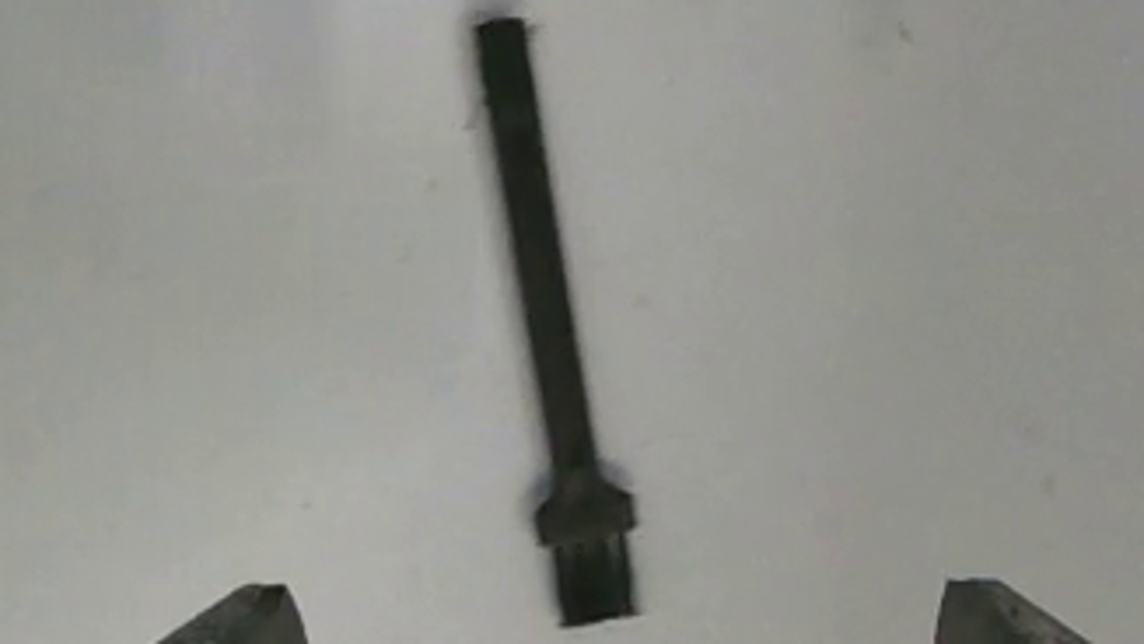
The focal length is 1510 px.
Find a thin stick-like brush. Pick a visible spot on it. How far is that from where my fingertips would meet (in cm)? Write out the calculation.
Where the fingertips would meet: pixel (613, 622), depth ≈ 14.9 cm
Thin stick-like brush: pixel (582, 516), depth ≈ 20.2 cm
Ahead = object depth − fingertip depth = 20.2 − 14.9 = 5.3 cm
Right of the fingertips ≈ -0.5 cm
Down from the fingertips ≈ -0.7 cm
Total distance = √(ahead² + right² + down²) = √(5.3² + (-0.5)² + (-0.7)²) = 5.4 cm
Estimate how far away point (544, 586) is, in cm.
20.6
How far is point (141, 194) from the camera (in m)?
0.182
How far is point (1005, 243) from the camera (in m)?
0.200
